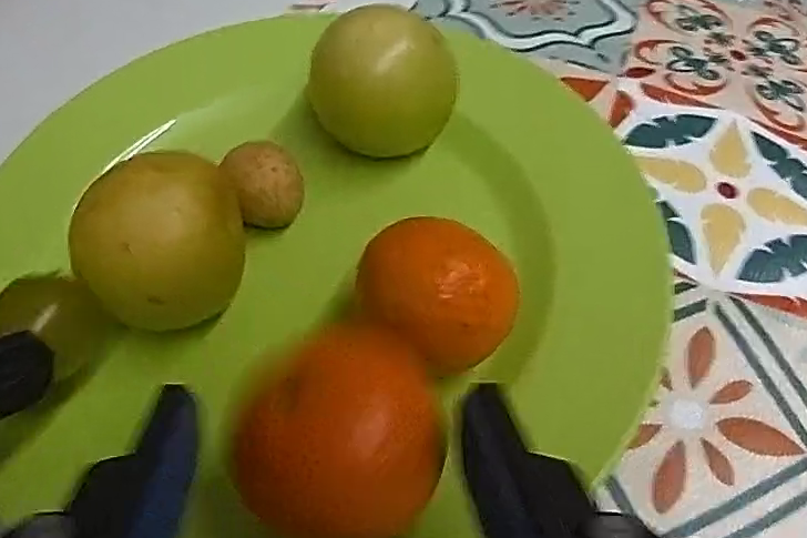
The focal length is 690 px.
Planning a pinch grasp: is the smooth pale-green apple at [384, 80] narrower than the 10 centimetres finger gap?
Yes

depth from camera for the big yellowish round fruit at [155, 241]
Reply in plain English.
About 16.3 centimetres.

Between the smooth pale-green apple at [384, 80] and the big yellowish round fruit at [155, 241], how far is it? Reply in plain English.
Somewhere around 8.6 centimetres.

